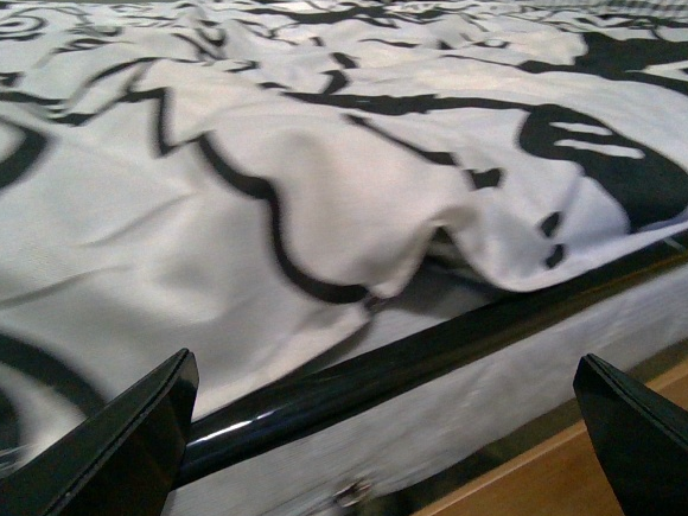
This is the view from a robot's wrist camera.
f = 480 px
What is the depth value of the black-and-white duvet near x=259, y=158?
=> 14.9 centimeters
If you measured straight from the black-and-white duvet near x=259, y=158 to the spot at x=34, y=133 with a ruler, what would you get?
=> 8.1 centimeters
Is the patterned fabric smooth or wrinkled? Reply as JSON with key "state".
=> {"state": "wrinkled"}
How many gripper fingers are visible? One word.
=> Two
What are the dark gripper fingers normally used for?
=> grasping objects
